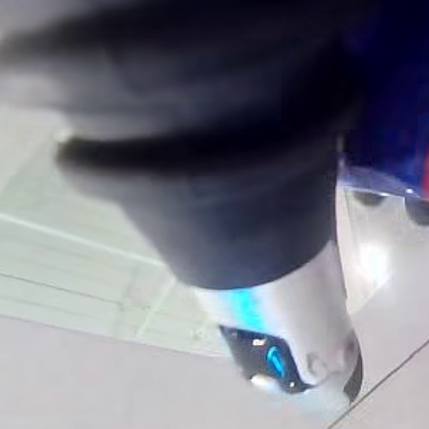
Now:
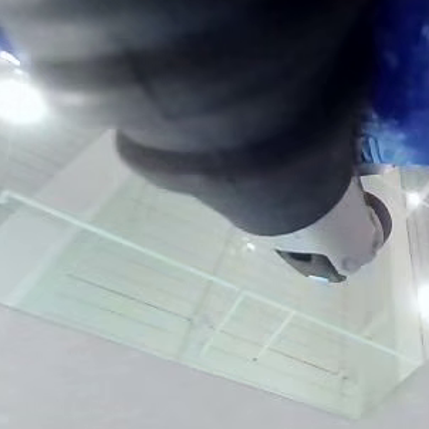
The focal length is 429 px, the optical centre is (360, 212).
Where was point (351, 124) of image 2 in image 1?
on the gripper
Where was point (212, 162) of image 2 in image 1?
on the gripper
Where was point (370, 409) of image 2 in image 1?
hidden
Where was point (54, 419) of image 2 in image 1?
out of view
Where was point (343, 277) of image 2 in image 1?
on the gripper
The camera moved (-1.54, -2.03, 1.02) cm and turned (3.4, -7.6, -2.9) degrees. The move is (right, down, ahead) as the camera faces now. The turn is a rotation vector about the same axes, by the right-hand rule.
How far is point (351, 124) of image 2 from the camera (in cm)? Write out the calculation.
Same point in image 1: it moves with the camera, so can't triangulate
Depth by eye ≈ 7.5 cm
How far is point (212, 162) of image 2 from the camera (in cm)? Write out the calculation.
Same point in image 1: it moves with the camera, so can't triangulate
Depth by eye ≈ 6.3 cm
